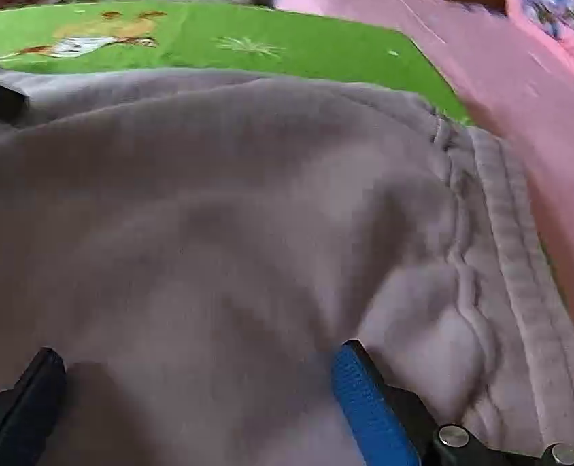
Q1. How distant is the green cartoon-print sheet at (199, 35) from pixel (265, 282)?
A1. 27.0cm.

